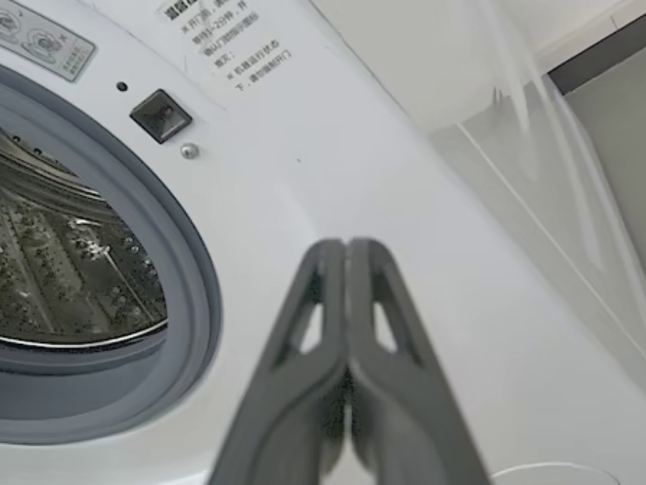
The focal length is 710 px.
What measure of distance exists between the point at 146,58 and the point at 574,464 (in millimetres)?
388

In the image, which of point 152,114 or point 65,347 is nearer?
point 152,114

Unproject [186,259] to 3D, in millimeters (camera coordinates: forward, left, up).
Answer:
(403, 77, -9)

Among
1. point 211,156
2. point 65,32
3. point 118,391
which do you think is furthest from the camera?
point 118,391

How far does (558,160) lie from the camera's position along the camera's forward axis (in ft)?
1.99

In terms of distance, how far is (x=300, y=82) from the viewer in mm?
303

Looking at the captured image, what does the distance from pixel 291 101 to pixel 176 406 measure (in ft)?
0.92

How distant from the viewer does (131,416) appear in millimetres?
515

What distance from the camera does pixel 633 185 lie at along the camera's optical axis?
0.79 meters

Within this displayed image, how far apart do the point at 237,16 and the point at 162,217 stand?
13.6 centimetres

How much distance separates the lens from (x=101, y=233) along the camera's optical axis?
85.3 cm

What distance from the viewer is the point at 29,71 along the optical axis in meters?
0.33

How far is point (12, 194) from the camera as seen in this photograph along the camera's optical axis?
82.1 cm

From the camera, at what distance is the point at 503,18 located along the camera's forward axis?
0.77 m

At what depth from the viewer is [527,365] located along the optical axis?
1.386 ft

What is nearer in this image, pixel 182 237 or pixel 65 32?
pixel 65 32

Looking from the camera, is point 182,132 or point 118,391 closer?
point 182,132

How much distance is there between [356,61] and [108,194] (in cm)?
15.5

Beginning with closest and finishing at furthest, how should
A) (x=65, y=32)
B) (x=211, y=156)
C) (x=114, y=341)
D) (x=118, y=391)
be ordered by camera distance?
(x=65, y=32) < (x=211, y=156) < (x=118, y=391) < (x=114, y=341)

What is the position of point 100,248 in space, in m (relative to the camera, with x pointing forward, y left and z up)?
(0.846, 0.264, -0.006)

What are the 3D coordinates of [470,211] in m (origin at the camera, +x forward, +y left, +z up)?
(0.346, -0.072, 0.016)

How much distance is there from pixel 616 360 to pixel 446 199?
16.8 centimetres

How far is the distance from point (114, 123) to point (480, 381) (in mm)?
259
